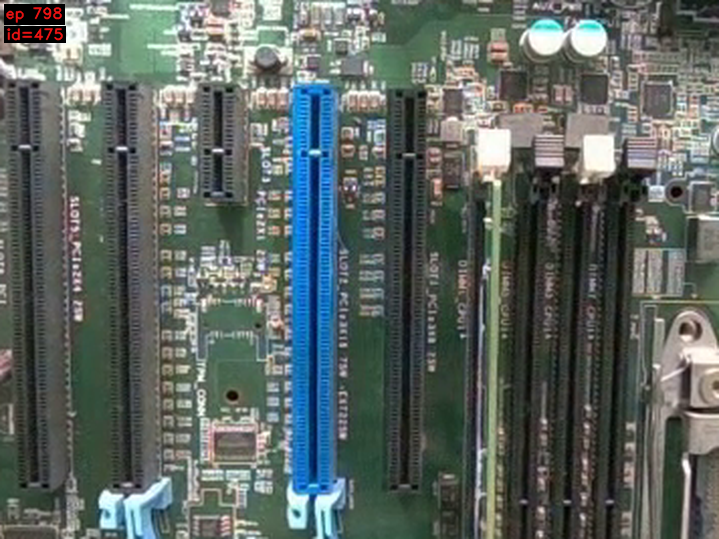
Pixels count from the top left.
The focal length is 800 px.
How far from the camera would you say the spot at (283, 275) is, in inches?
7.4in
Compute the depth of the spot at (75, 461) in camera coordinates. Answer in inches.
7.6in
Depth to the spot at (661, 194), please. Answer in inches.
7.1in
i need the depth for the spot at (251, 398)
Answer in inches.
7.5in
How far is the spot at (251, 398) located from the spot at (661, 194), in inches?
4.2in
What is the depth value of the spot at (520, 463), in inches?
7.2in
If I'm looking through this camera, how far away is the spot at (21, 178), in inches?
7.1in
